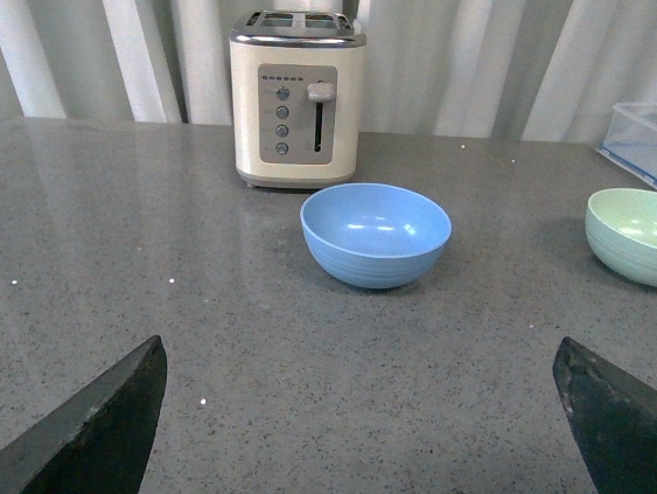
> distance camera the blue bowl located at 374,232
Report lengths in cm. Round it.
49 cm
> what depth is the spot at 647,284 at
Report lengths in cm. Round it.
45 cm
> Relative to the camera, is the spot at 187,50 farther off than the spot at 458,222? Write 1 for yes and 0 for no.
1
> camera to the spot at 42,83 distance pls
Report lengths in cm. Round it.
76 cm
